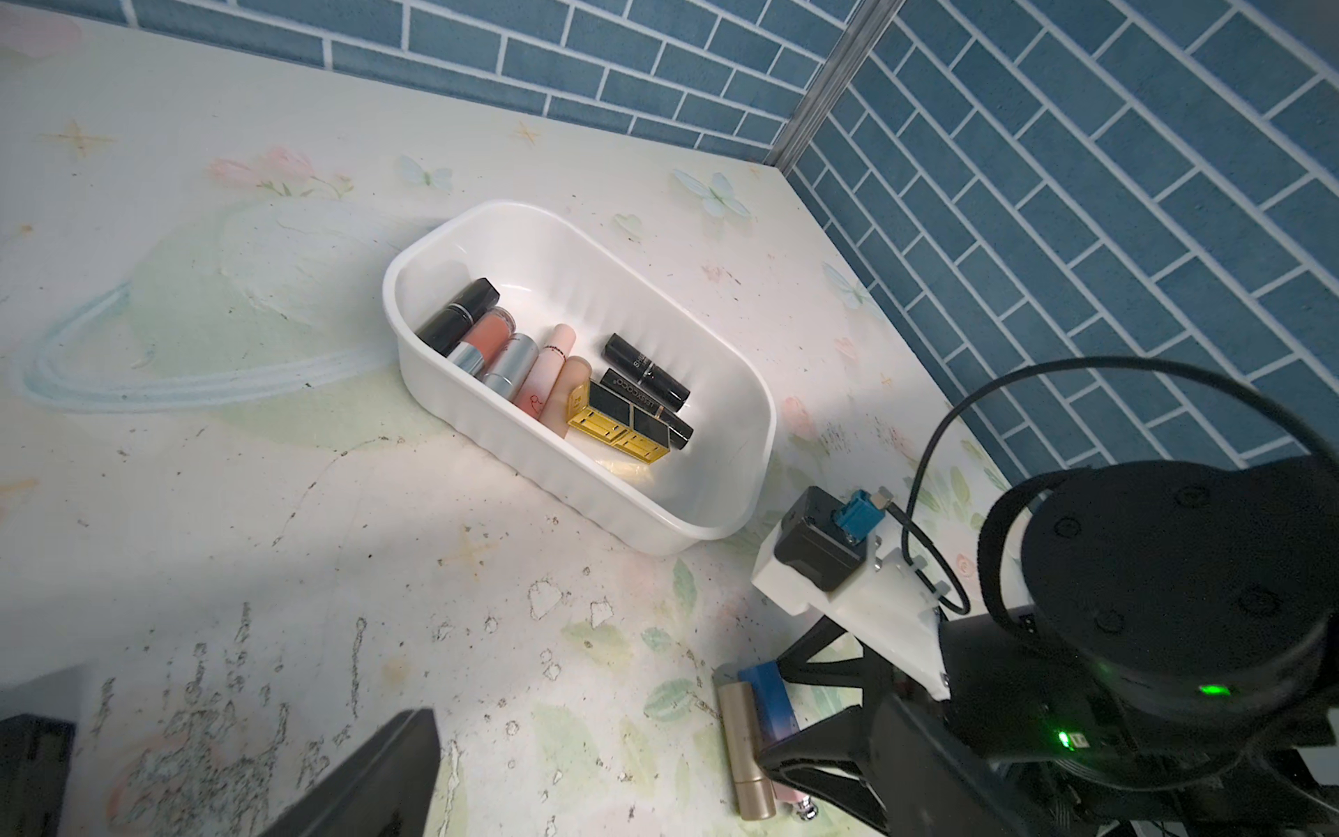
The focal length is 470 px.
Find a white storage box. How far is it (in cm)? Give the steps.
Location: (713, 492)
Opposite edges: (517, 469), (645, 279)
Apparent span = sqrt((645 - 517)**2 + (469 - 279)**2) = 229 px
Physical span ~ 16.5 cm
Distance = focal length * physical span / apparent span = 470 * 16.5 / 229 = 33.9 cm
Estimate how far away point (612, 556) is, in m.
0.304
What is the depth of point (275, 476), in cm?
24.0
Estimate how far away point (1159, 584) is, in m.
0.130
